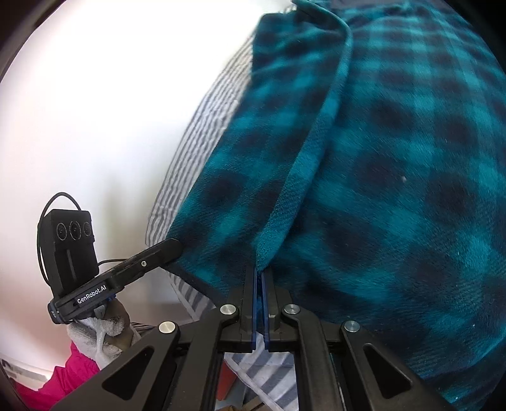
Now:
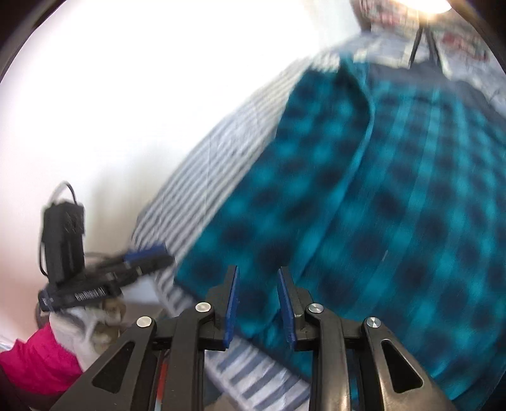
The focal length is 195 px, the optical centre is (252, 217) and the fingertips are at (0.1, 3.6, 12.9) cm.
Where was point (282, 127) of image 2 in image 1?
[254, 74]
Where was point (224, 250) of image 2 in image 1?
[210, 211]
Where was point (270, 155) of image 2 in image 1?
[248, 102]
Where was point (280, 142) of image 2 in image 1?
[255, 88]
